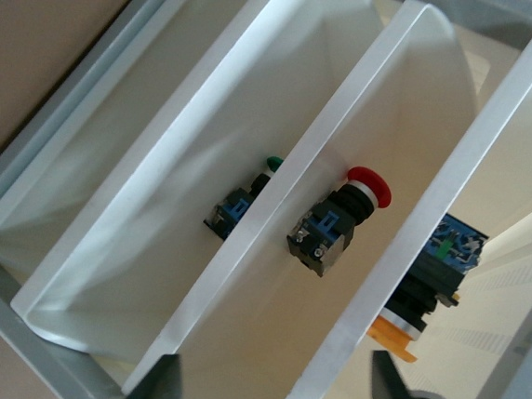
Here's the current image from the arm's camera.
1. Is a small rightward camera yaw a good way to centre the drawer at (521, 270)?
Yes
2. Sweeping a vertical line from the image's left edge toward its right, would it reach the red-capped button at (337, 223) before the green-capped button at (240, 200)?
No
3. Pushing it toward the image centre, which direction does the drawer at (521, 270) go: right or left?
Left
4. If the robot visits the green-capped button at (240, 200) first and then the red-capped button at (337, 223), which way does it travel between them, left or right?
Right
